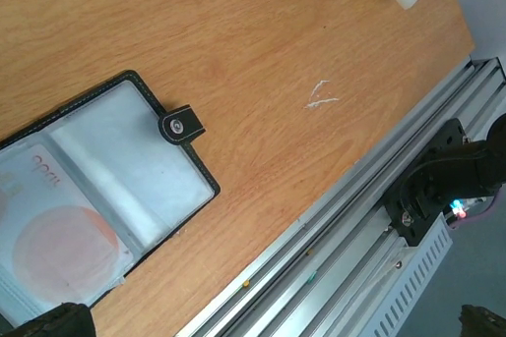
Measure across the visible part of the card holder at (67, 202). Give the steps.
True span ≈ 10.5 cm
Edge pixels: (31, 125), (119, 284)
Span in pixels = √((119 - 31)² + (284 - 125)²) = 182 px
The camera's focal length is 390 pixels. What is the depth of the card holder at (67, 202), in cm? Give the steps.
Depth = focal length × true span / span in pixels = 390 × 10.5 / 182 = 22.5 cm
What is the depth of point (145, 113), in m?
0.247
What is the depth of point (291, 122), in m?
0.341
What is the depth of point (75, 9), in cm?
24.1
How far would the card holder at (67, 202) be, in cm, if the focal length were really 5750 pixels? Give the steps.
Depth = focal length × true span / span in pixels = 5750 × 10.5 / 182 = 331.7 cm
